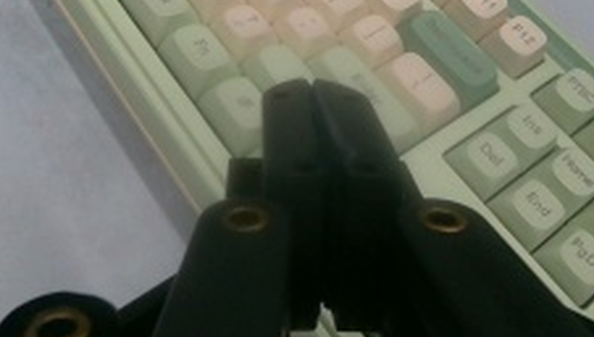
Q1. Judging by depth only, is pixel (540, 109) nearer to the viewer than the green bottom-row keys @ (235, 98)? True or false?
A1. False

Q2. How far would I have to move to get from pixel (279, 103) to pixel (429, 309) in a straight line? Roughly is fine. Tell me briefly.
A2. Around 0.05 m.

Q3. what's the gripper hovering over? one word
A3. Keyboard

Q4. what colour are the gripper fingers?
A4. Black

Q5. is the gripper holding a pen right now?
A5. No, there's no pen in the gripper.

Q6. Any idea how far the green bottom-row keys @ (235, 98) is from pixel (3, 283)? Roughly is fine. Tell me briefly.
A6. The distance is about 0.08 m.

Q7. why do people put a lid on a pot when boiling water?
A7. The lid traps heat, so the water boils faster.

